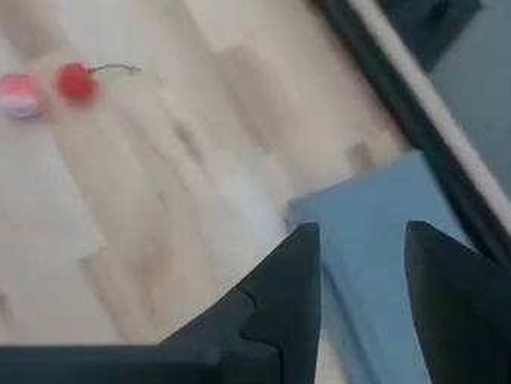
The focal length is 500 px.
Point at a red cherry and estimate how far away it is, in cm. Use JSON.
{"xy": [76, 84], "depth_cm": 35.3}
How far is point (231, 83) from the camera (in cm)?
38.3
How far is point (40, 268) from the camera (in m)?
0.325
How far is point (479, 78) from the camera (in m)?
1.399
